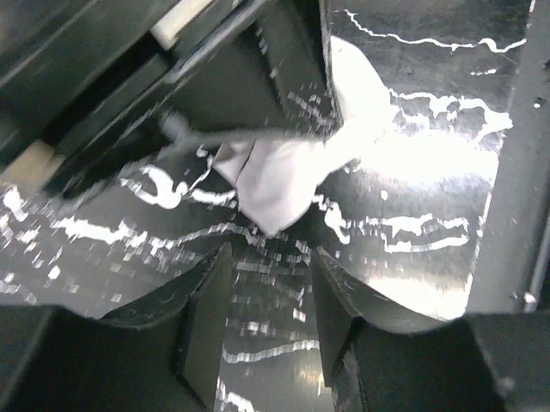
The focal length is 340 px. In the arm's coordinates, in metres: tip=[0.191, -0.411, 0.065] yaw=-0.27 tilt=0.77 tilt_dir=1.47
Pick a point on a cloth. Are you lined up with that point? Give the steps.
Cloth: at (276, 175)
Where the gripper would land if it went straight down: (285, 234)
Gap right in the picture ≈ 0.000 m
Gap up in the picture ≈ 0.034 m
Picture right, in the arm's axes = (cos(yaw), sin(yaw)) = (cos(-0.27), sin(-0.27)) = (0.964, -0.267)
Picture up, in the arm's axes = (-sin(yaw), cos(yaw)) = (0.267, 0.964)
Move = gap right × picture right + gap up × picture up = 0.000 × (0.964, -0.267) + 0.034 × (0.267, 0.964) = (0.009, 0.033) m
Target = tip + move = (0.191, -0.411) + (0.009, 0.033) = (0.200, -0.378) m
Length of the move = √(0.009² + 0.033²) = 0.034 m
Lined up (within 0.02 m)? 0.034 ≥ 0.02, so no
